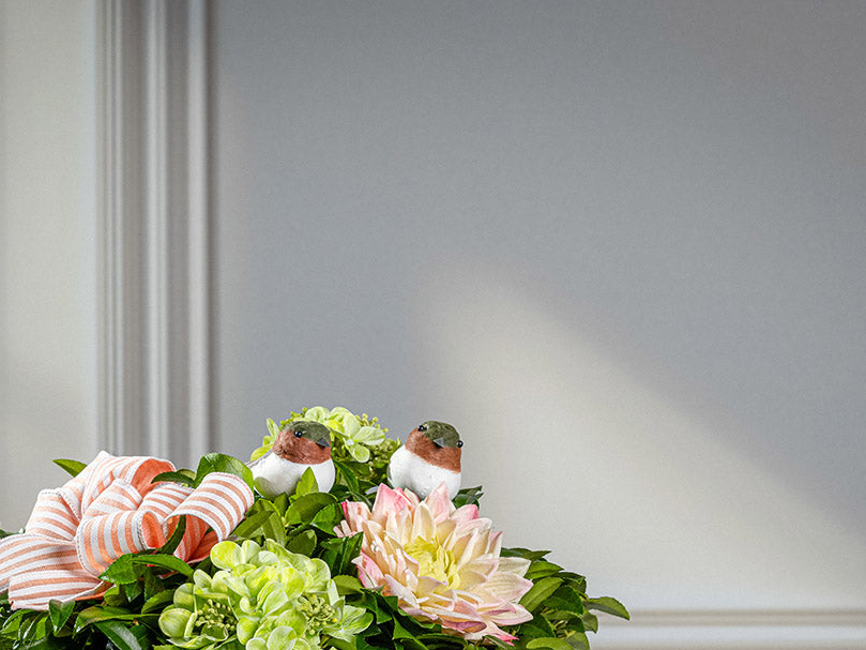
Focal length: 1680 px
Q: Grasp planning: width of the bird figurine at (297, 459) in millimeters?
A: 41 mm
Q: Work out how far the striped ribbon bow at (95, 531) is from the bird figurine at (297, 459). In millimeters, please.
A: 119 mm
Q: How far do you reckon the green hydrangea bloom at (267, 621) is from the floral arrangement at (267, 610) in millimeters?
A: 5 mm
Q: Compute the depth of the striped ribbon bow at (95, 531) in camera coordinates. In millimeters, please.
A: 857 mm
